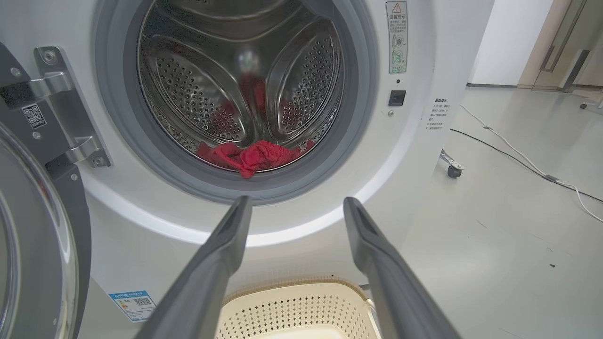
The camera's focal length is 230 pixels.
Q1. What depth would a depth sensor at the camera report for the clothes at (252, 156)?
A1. roughly 15.1 inches

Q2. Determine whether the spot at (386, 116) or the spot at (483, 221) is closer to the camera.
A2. the spot at (386, 116)

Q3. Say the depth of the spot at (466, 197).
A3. roughly 34.4 inches

